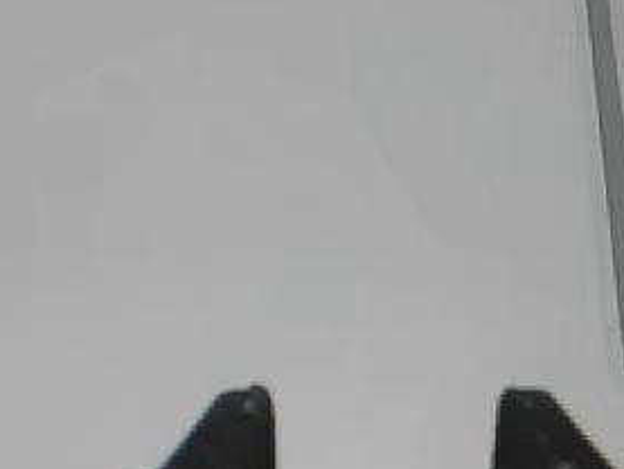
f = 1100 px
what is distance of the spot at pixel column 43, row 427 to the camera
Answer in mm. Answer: approx. 384 millimetres
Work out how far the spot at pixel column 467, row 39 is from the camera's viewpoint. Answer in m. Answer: approx. 0.482 metres
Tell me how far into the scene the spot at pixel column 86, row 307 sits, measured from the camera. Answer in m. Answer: approx. 0.412 metres
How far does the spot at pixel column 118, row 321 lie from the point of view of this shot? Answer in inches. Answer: approx. 16.0 inches
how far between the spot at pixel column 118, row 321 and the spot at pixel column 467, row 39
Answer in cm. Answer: approx. 19.7 centimetres
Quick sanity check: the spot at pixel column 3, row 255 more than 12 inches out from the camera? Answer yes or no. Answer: yes
